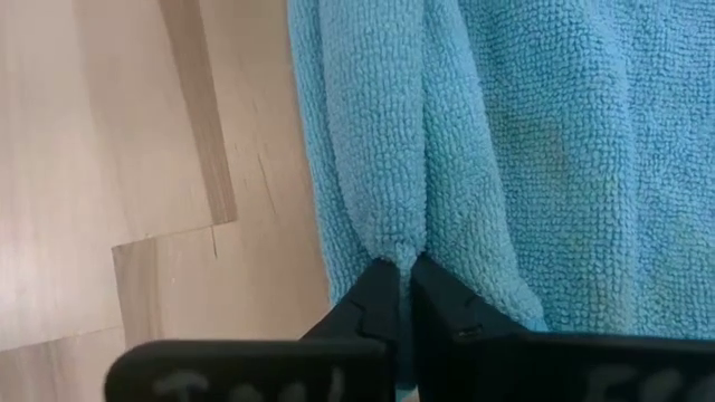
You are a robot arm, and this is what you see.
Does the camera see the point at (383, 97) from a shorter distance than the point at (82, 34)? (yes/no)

yes

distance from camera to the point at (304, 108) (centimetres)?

around 11 centimeters

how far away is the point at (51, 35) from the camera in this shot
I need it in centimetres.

around 12 centimeters

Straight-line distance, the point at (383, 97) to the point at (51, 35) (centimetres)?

around 12 centimeters

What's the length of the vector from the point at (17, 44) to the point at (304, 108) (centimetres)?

around 10 centimeters

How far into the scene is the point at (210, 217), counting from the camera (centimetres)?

around 12 centimeters

